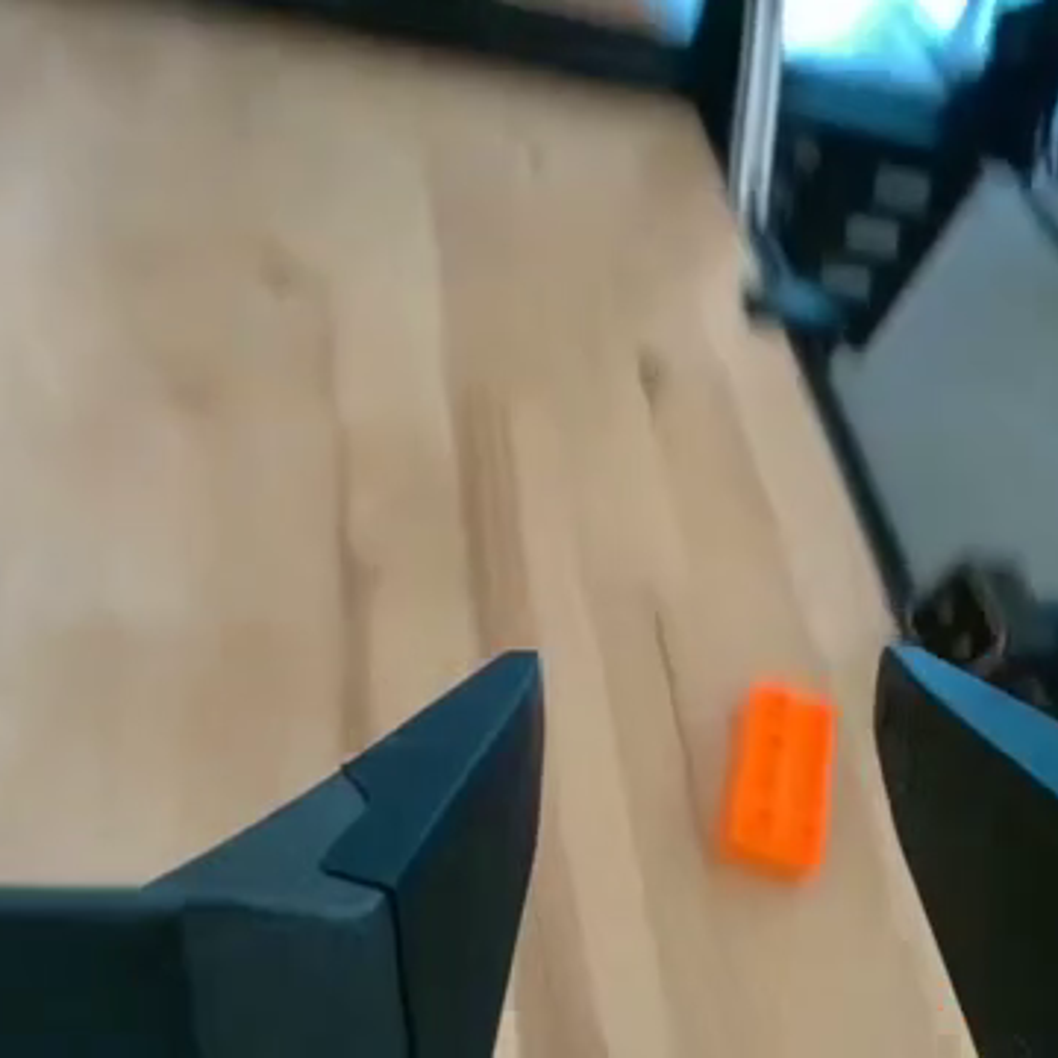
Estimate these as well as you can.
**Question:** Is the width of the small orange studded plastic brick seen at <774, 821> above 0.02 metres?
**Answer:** Yes.

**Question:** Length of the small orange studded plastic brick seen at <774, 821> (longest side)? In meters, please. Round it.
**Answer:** ~0.06 metres.

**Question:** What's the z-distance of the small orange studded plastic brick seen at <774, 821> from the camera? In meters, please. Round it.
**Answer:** ~0.32 metres.

